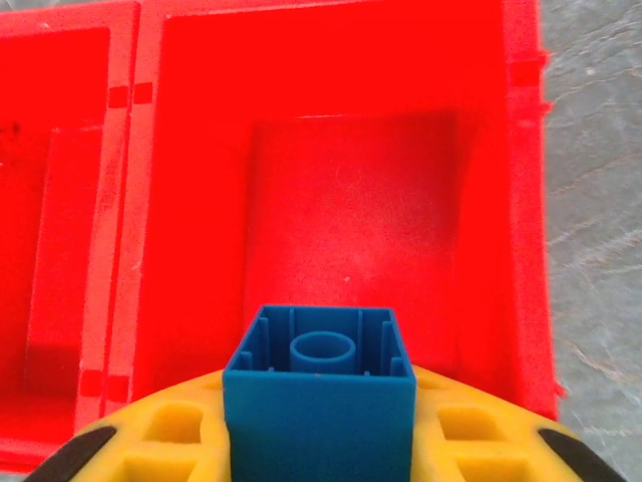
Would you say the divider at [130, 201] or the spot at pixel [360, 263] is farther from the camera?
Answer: the spot at pixel [360, 263]
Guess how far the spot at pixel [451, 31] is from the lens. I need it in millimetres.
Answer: 121 mm
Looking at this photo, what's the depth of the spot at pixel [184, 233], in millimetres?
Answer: 137 mm
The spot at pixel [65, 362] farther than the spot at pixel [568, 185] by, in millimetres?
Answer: 32 mm
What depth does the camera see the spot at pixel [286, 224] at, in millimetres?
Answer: 188 mm
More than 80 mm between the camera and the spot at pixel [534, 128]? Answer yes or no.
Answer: yes
